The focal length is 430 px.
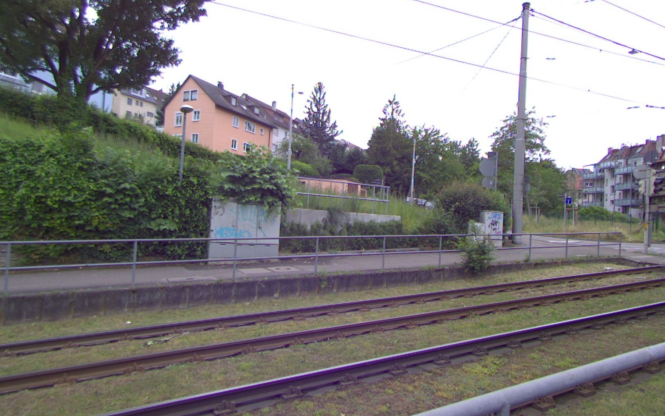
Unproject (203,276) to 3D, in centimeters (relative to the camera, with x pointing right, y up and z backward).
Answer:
(-283, -145, -949)

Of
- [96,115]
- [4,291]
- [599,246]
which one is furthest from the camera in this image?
[96,115]

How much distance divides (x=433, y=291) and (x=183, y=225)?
660 centimetres

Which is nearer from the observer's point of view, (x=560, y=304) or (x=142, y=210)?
(x=560, y=304)

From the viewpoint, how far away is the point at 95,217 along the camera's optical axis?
10224 mm

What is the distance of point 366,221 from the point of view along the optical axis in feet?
48.7

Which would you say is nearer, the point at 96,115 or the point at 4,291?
the point at 4,291

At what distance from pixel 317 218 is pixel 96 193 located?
6.36 m

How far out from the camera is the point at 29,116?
83.8ft

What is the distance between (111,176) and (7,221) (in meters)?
2.32

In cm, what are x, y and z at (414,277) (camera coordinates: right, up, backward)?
(220, -179, -1166)

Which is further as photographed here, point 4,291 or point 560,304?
point 560,304

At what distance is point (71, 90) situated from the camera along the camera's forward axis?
14.9 m

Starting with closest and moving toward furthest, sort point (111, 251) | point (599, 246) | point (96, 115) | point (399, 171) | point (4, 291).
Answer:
point (4, 291), point (111, 251), point (599, 246), point (96, 115), point (399, 171)

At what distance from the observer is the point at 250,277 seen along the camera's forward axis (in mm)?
9508

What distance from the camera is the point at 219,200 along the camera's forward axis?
38.1ft

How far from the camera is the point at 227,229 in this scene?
11.8 meters

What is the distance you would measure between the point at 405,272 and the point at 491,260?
3585mm

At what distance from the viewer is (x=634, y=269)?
47.8 ft

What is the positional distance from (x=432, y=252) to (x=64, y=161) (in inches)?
436

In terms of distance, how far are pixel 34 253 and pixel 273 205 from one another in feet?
18.9

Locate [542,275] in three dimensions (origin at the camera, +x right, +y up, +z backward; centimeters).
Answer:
(588, -180, -1212)

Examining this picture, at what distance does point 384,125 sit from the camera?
2368 inches
